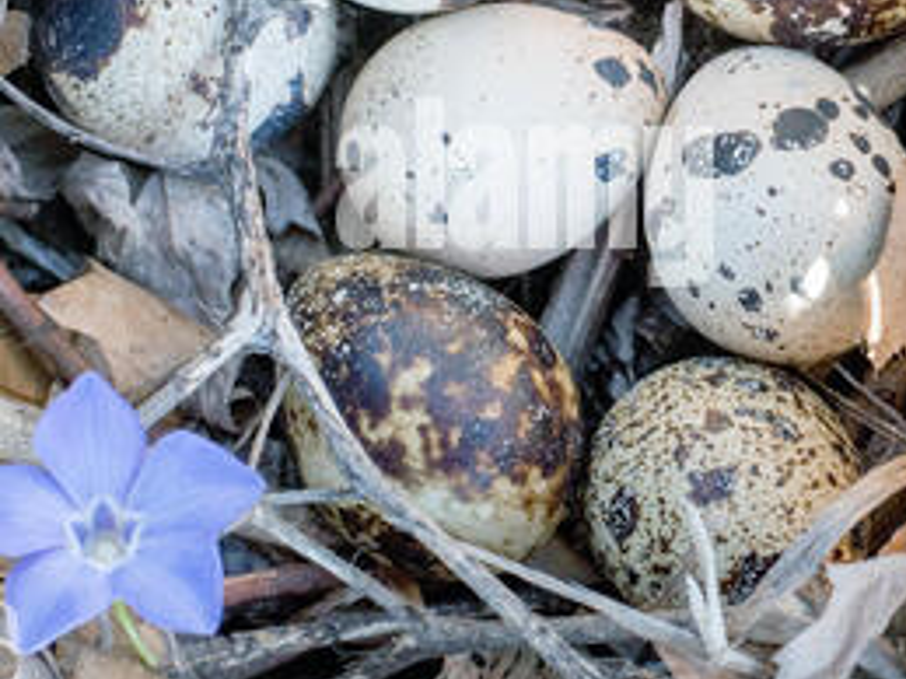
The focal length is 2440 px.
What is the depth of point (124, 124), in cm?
26.5
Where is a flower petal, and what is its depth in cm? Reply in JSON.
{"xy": [92, 439], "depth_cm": 20.8}
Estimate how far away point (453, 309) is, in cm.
24.9
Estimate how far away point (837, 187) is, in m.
0.254
